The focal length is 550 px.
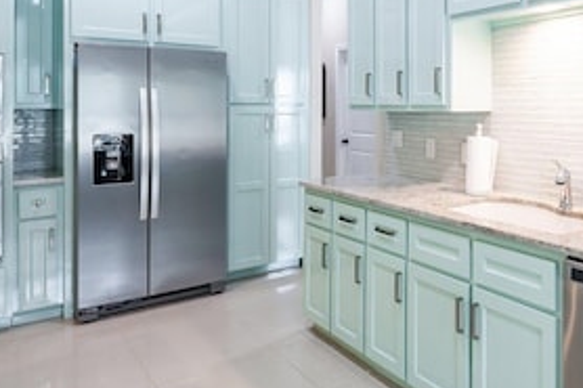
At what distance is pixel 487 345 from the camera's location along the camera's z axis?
203 centimetres

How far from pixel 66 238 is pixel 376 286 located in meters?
2.20

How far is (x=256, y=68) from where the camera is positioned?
436 centimetres

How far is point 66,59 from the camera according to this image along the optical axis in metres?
3.83

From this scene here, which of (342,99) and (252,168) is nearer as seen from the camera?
(252,168)

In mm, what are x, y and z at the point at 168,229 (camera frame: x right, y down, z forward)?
(-750, 207, 4089)

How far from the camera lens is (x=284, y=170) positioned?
459 centimetres

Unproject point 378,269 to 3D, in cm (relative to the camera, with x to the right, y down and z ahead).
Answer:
(43, 35, 266)

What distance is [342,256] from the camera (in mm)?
2952

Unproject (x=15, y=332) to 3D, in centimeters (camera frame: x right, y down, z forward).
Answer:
(-154, 78, 397)

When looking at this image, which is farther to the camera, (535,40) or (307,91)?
(307,91)

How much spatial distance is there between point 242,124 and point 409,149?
1.50 m

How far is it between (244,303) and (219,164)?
970mm

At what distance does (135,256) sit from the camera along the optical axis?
403 centimetres

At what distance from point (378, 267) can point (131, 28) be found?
243 cm

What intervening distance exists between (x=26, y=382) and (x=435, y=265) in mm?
2141

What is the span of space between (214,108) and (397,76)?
5.20ft

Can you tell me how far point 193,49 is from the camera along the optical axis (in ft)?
13.4

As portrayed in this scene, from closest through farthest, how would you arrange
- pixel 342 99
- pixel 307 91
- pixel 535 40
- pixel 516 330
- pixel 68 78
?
1. pixel 516 330
2. pixel 535 40
3. pixel 68 78
4. pixel 307 91
5. pixel 342 99

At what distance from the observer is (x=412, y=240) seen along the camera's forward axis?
94.2 inches

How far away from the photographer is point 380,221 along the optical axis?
260 centimetres

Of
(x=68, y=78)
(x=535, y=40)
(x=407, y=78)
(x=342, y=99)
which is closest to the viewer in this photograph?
(x=535, y=40)
